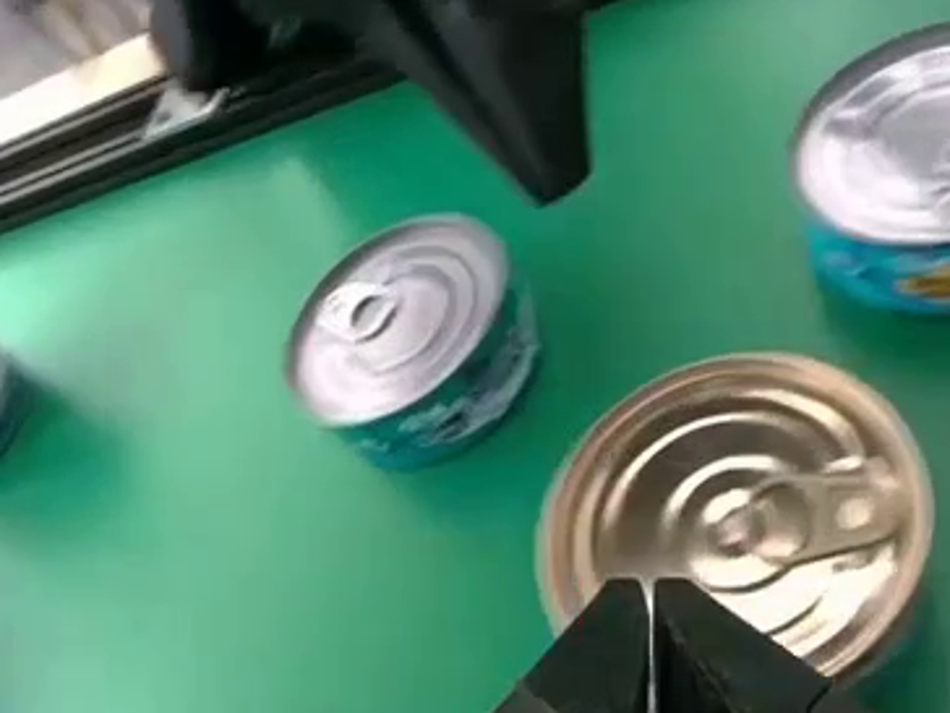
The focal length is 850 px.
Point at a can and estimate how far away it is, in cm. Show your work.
Pixel: (416, 338)
Opposite edges: (333, 427), (504, 256)
Apparent span = sqrt((504 - 333)^2 + (427 - 256)^2) = 242 px
True span ≈ 7.8 cm
Depth = focal length * true span / apparent span = 850 * 7.8 / 242 = 27.4 cm
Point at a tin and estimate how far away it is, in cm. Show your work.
Pixel: (739, 484)
Opposite edges: (559, 474), (930, 534)
Apparent span = sqrt((930 - 559)^2 + (534 - 474)^2) = 376 px
True span ≈ 8.4 cm
Depth = focal length * true span / apparent span = 850 * 8.4 / 376 = 19.0 cm
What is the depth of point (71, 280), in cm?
45.4
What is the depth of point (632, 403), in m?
0.206
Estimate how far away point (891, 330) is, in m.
0.241
